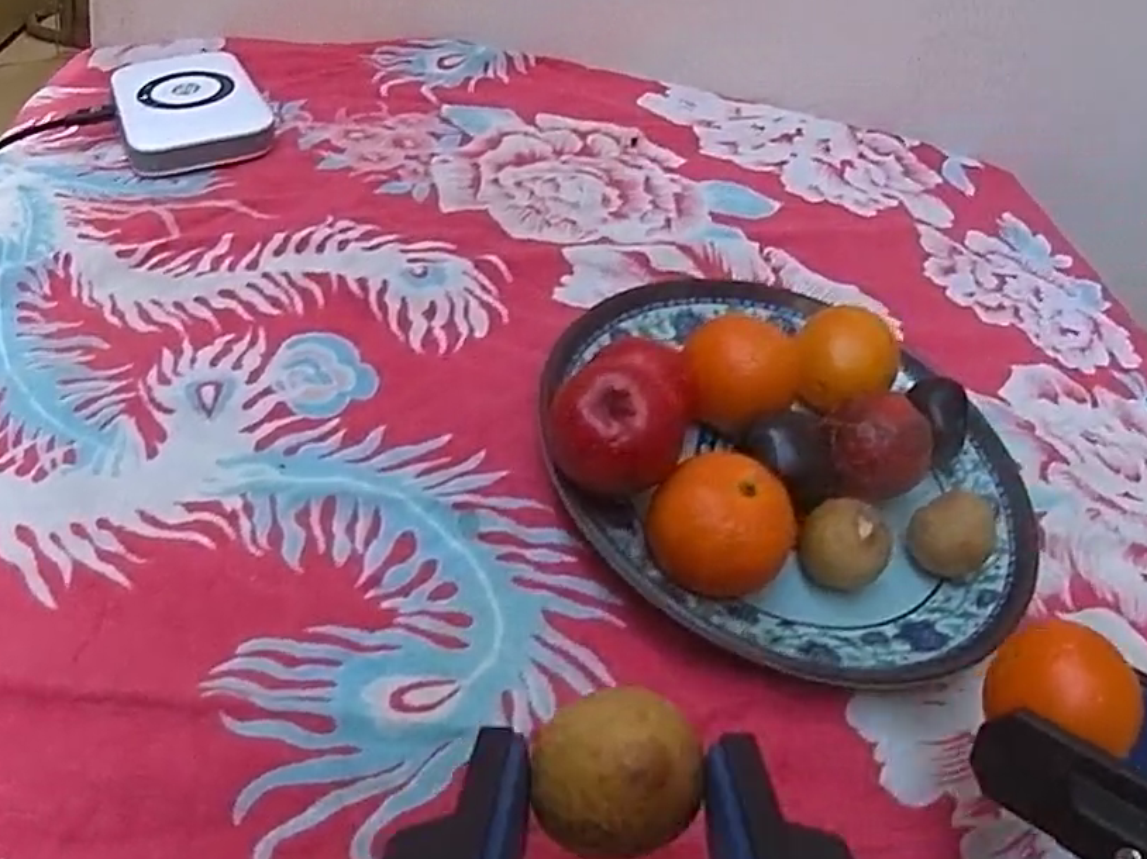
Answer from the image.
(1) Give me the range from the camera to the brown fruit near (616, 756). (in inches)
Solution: It's roughly 4.6 in from the lens.
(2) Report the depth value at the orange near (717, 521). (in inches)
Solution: Approximately 7.4 in.
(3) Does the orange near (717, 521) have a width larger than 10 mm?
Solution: yes
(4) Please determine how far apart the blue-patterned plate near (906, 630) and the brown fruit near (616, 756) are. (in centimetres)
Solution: Close to 12.1 cm.
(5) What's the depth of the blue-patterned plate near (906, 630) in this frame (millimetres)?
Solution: 211 mm, roughly.
